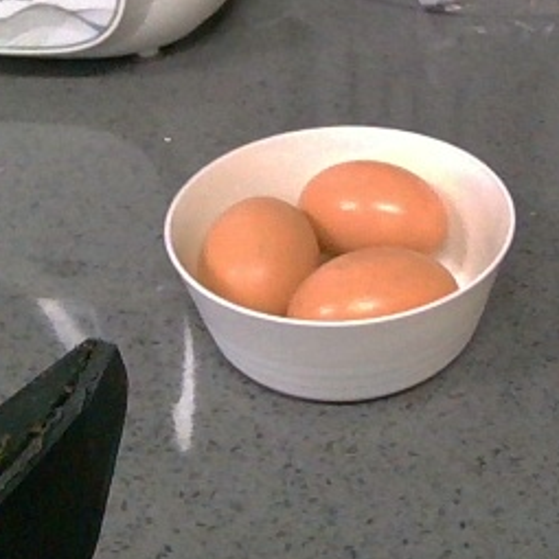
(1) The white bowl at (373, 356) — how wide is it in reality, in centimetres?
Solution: 11.1 centimetres.
